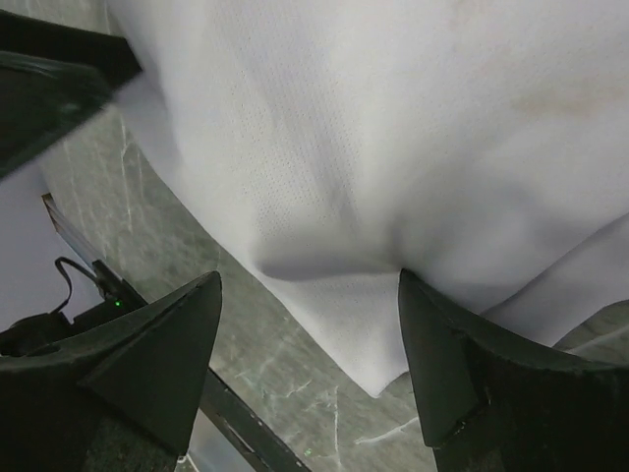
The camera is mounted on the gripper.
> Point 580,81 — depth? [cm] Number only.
8.5
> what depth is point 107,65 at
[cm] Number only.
20.3
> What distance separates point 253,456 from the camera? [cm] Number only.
41.6
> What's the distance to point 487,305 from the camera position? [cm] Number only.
12.5
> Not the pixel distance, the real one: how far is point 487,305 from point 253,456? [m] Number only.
0.386
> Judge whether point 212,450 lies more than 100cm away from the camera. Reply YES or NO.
NO
